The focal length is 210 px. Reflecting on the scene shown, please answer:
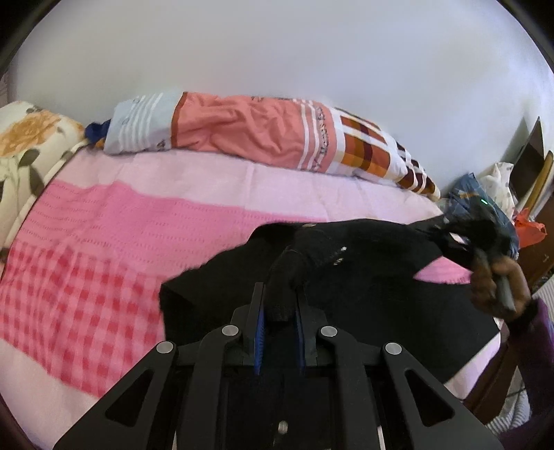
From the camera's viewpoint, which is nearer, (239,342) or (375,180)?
(239,342)

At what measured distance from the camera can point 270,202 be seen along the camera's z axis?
353 mm

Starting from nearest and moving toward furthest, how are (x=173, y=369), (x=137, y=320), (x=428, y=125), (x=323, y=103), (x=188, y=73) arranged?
1. (x=173, y=369)
2. (x=137, y=320)
3. (x=188, y=73)
4. (x=323, y=103)
5. (x=428, y=125)

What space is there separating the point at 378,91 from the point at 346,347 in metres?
0.667

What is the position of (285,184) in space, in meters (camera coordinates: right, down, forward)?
(0.015, -0.095, 0.401)

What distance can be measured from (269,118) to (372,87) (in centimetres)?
34.6

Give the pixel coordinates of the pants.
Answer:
[364,294]

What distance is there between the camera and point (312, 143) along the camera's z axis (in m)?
0.417

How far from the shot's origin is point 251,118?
1.262 feet

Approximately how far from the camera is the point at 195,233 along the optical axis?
0.884 feet

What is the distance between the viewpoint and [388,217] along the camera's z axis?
44.6 centimetres

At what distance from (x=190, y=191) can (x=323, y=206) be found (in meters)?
0.238

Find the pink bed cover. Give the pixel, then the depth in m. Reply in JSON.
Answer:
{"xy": [114, 249], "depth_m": 0.207}

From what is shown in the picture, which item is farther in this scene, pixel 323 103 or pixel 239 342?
pixel 323 103

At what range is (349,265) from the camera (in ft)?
0.757

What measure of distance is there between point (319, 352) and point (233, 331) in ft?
0.112

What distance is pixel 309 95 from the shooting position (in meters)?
0.471

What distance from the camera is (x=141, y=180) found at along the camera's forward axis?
297 mm

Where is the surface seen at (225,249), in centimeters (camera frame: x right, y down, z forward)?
(-6.7, 1.9, 27.0)
